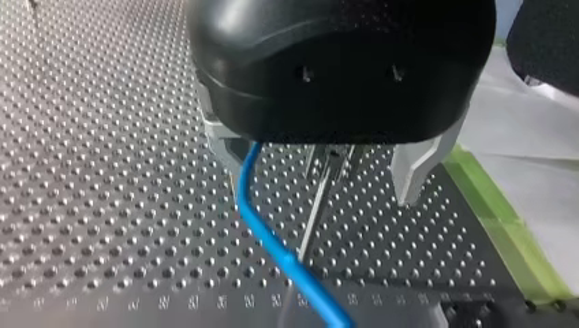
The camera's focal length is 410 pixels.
From the camera's viewpoint, the farther of the spot at column 154, row 223 and the spot at column 537, row 17 is the spot at column 537, row 17.
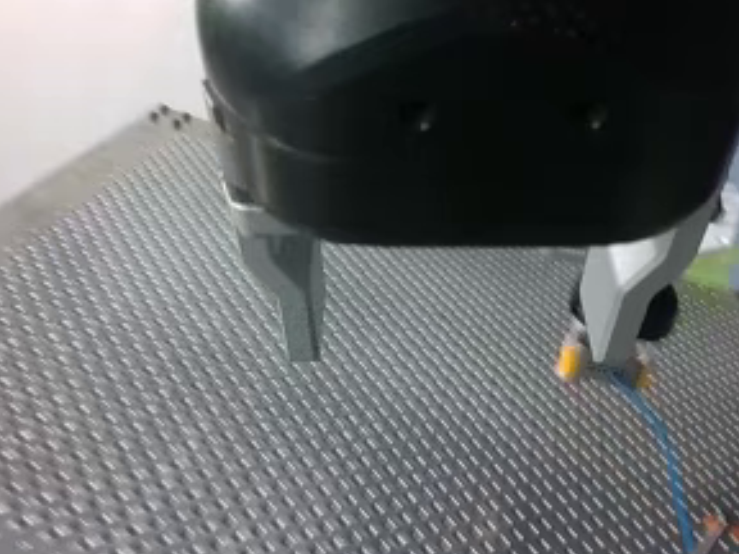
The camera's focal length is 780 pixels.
From the camera's viewpoint, the farther of the spot at column 114, row 39 and the spot at column 540, row 547 is the spot at column 114, row 39.
